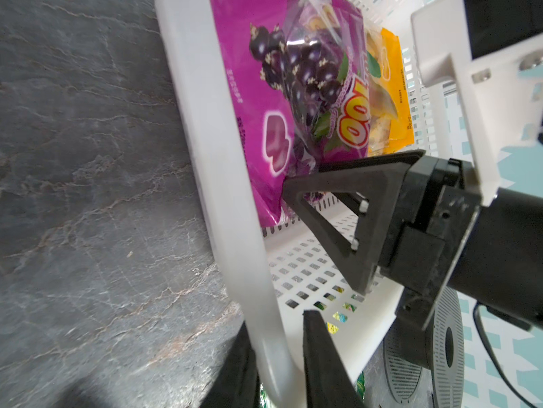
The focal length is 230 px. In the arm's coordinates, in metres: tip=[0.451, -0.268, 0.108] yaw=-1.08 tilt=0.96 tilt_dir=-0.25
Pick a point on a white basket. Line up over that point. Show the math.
White basket: pixel (259, 265)
Where the gripper would land: (190, 293)
Offset right in the picture ≈ -0.022 m, ignoring height (the point only appears right of the landing spot because of the viewpoint)
Offset up in the picture ≈ 0.025 m
Picture right, in the arm's axes = (cos(yaw), sin(yaw)) = (cos(-1.08), sin(-1.08)) = (0.471, -0.882)
Picture up, in the arm's axes = (-sin(yaw), cos(yaw)) = (0.882, 0.471)
Move = offset right × picture right + offset up × picture up = -0.022 × (0.471, -0.882) + 0.025 × (0.882, 0.471) = (0.012, 0.031) m
Target = tip + move = (0.451, -0.268) + (0.012, 0.031) = (0.463, -0.237) m
Distance to move = √(0.012² + 0.031²) = 0.033 m
Lined up to begin with (within 0.02 m)? 0.033 ≥ 0.02, so no
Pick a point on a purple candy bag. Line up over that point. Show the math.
Purple candy bag: pixel (291, 44)
Where the gripper would land: (190, 293)
Offset right in the picture ≈ 0.023 m
Offset up in the picture ≈ 0.149 m
Picture right, in the arm's axes = (cos(yaw), sin(yaw)) = (cos(-1.08), sin(-1.08)) = (0.471, -0.882)
Picture up, in the arm's axes = (-sin(yaw), cos(yaw)) = (0.882, 0.471)
Move = offset right × picture right + offset up × picture up = 0.023 × (0.471, -0.882) + 0.149 × (0.882, 0.471) = (0.142, 0.050) m
Target = tip + move = (0.451, -0.268) + (0.142, 0.050) = (0.593, -0.218) m
Distance to move = √(0.142² + 0.050²) = 0.151 m
Lined up to begin with (within 0.02 m)? 0.151 ≥ 0.02, so no
